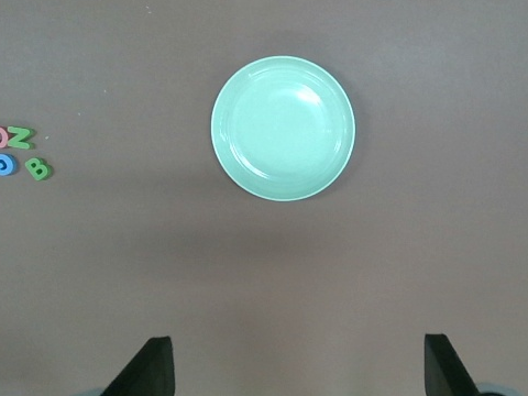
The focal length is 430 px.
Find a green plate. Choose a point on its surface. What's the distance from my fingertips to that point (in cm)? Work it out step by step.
Where the fingertips would meet: at (298, 342), depth ≈ 16.4 cm
Green plate: at (284, 128), depth ≈ 60.5 cm
Forward = object depth - fingertip depth = 60.5 - 16.4 = 44.1 cm
Right of the fingertips ≈ -5.0 cm
Down from the fingertips ≈ -14.4 cm
Total distance = sqrt(forward^2 + right^2 + down^2) = sqrt(44.1^2 + (-5.0)^2 + (-14.4)^2) = 46.7 cm
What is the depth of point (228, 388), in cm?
68.6
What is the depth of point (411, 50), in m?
0.59
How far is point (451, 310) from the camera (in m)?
0.66
